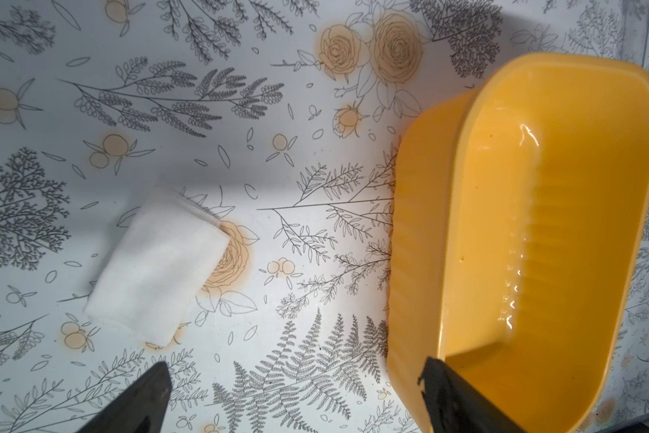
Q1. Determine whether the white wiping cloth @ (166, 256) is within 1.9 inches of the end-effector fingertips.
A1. no

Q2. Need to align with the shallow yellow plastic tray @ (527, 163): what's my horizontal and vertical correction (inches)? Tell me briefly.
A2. 7.7 inches to the right and 1.3 inches up, roughly.

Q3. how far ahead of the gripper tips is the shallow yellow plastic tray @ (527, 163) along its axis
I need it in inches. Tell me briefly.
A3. 6.0 inches.

